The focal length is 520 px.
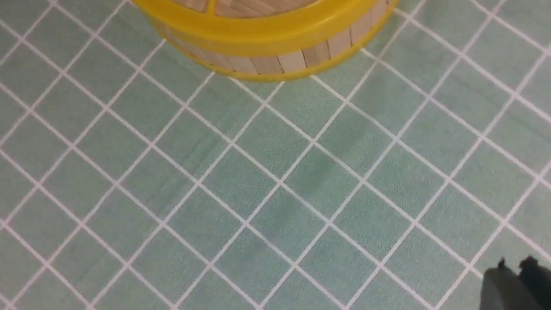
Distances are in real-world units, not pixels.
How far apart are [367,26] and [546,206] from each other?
18.6cm

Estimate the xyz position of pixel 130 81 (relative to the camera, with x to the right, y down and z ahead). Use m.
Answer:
(-0.119, -0.060, 0.443)

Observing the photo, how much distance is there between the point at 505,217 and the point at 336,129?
141 mm

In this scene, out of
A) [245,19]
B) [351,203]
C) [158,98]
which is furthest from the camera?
[158,98]

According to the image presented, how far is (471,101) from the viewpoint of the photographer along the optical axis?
38.9 cm

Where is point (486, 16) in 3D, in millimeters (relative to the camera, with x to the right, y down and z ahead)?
(166, -109, 403)

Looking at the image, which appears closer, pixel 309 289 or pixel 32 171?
pixel 309 289

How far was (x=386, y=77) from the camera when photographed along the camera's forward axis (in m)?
0.405

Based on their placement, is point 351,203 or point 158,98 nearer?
point 351,203

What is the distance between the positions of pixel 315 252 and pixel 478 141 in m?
0.148

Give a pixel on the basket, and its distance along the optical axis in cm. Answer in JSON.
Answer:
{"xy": [280, 60], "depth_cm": 37.5}

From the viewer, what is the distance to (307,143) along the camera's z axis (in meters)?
0.403

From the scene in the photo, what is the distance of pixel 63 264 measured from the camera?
41.4 cm

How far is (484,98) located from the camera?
15.27 inches

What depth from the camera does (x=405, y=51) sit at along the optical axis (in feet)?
1.335

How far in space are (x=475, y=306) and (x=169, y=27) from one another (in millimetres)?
288

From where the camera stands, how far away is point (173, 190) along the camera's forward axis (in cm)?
41.3

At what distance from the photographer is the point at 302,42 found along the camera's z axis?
35.7 cm
